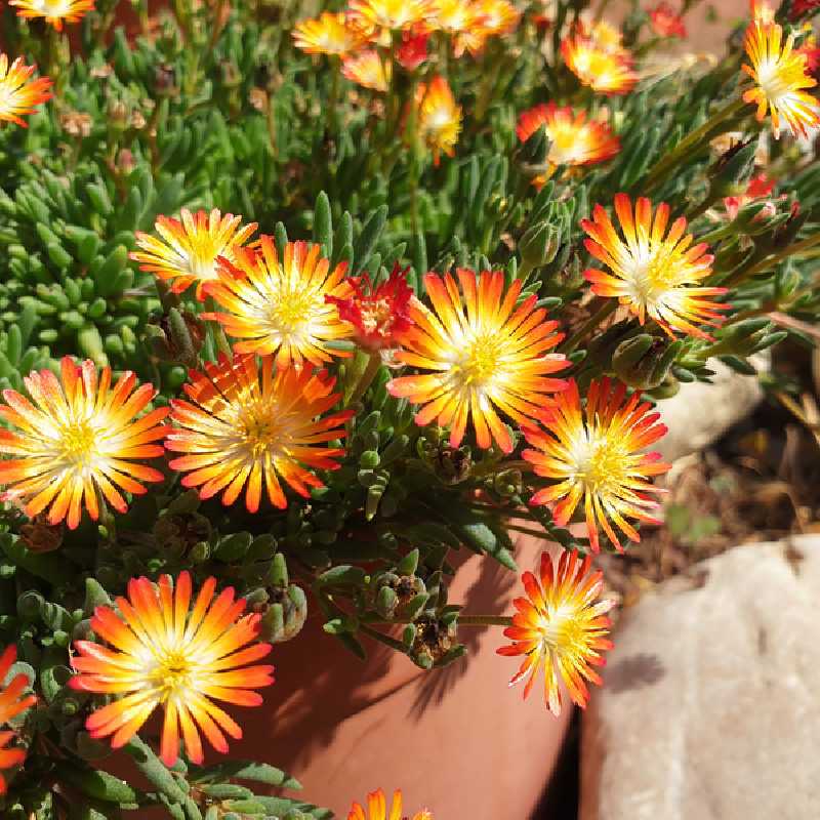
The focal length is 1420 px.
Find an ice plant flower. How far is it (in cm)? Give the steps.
Location: (171, 663)
Edges: (69, 684), (270, 645)
Span in pixels = √((270 − 69)² + (684 − 645)²) = 205 px
True span ≈ 4.0 cm
Distance from the camera = focal length × true span / span in pixels = 1420 × 4.0 / 205 = 27.7 cm
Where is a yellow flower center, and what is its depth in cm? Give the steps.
Location: (600, 462)
Edges: (590, 432), (608, 490)
Span in pixels = √((608 − 590)² + (490 − 432)²) = 61 px
True span ≈ 1.3 cm
Distance from the camera = focal length × true span / span in pixels = 1420 × 1.3 / 61 = 30.3 cm
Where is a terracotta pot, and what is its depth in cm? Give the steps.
Location: (409, 718)
Edges: (110, 759), (569, 709)
Span in pixels = √((569 − 110)² + (759 − 709)²) = 462 px
True span ≈ 11.8 cm
Distance from the camera = focal length × true span / span in pixels = 1420 × 11.8 / 462 = 36.3 cm
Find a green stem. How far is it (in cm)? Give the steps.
Location: (691, 144)
Edges: (641, 187), (741, 99)
Span in pixels = √((741 − 641)² + (187 − 99)²) = 133 px
True span ≈ 3.5 cm
Distance from the camera = focal length × true span / span in pixels = 1420 × 3.5 / 133 = 37.4 cm
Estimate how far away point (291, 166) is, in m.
0.435
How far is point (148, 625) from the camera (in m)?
0.281
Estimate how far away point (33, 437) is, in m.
0.303
